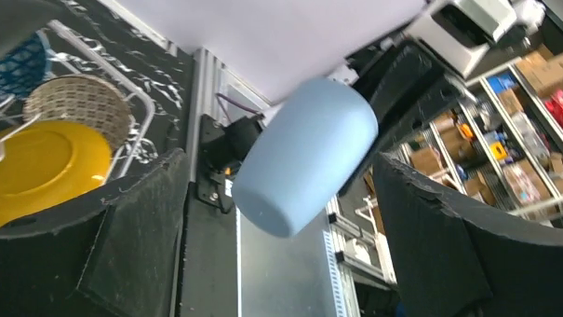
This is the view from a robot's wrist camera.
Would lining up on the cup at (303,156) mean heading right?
Yes.

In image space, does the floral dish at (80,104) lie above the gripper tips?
Yes.

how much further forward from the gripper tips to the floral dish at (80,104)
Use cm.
20.2

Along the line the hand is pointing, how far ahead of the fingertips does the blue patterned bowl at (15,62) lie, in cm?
22.5

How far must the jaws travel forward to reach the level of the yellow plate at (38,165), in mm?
104

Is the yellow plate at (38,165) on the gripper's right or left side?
left

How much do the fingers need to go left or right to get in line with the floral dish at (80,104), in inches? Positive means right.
-9.8

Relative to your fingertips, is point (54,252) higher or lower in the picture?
Lower.

